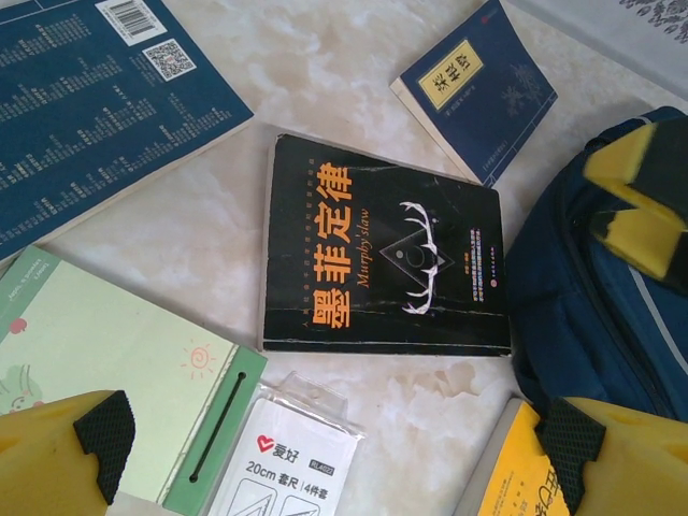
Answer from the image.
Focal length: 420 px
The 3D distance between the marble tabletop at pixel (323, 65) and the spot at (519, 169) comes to 22.2 centimetres.
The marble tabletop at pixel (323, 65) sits 34.7 centimetres from the camera.
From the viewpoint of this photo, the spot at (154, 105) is 26.7 centimetres away.
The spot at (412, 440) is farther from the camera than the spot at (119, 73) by 4.1 centimetres.
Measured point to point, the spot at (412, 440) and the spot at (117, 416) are 25.7 centimetres apart.
